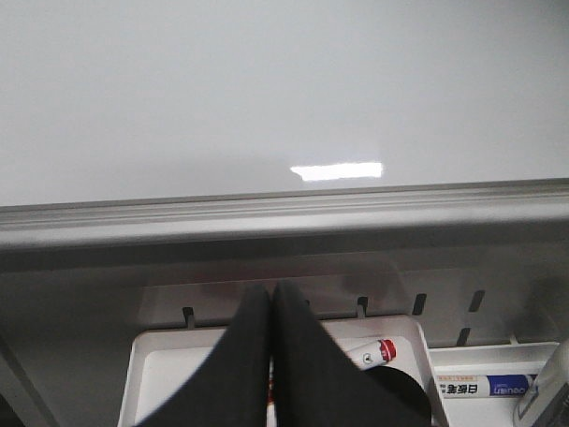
To get the red-capped marker at 376,352 out of the picture by the longest sideways route, do I slide it left or right?
left
Suppose a hand passes sideways just in front of the lens, blocking the boxed marker at 480,386 later than the red-capped marker at 376,352. From which side, right or left, did it enter?
left
